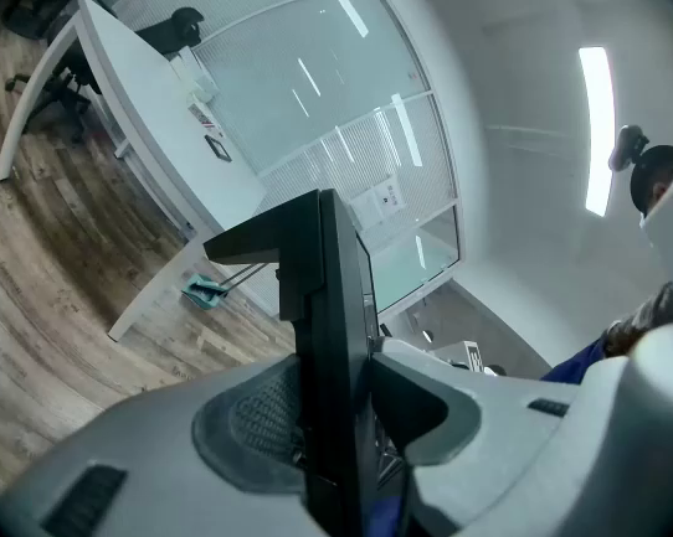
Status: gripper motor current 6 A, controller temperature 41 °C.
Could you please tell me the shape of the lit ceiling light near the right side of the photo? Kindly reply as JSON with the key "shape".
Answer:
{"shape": "long, narrow rectangle"}
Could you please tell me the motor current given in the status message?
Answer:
6 A
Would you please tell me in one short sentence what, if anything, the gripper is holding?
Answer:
The gripper does not appear to be holding anything.
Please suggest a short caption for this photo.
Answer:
Gripper in a bright office
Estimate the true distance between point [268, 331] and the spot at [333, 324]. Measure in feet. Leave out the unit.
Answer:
6.0
